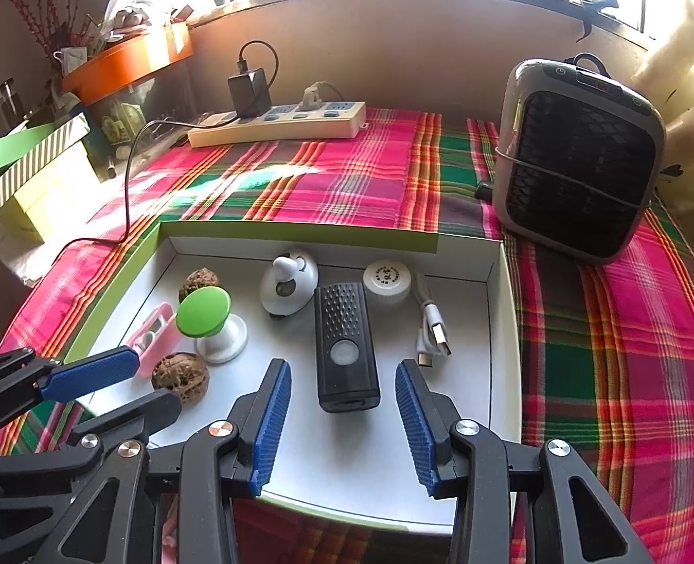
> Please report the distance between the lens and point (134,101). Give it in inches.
15.3
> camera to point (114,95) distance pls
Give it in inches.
14.6
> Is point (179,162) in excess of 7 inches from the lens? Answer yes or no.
Yes.
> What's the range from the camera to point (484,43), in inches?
12.9
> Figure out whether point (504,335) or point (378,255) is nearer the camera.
point (504,335)
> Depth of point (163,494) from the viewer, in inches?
2.4
